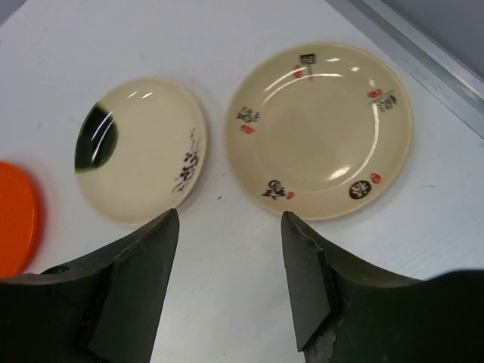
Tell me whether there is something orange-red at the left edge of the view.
Yes, part of an orange-red object is visible at the left edge.
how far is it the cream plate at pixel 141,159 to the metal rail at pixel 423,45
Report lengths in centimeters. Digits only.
28.2
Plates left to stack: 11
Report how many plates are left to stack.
There are 11 plates left to stack.
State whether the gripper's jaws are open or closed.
Open
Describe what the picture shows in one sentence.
Two cream plates with printed decorations lie on a pale surface in front of a dark gripper, with part of an orange-red object at the left edge.
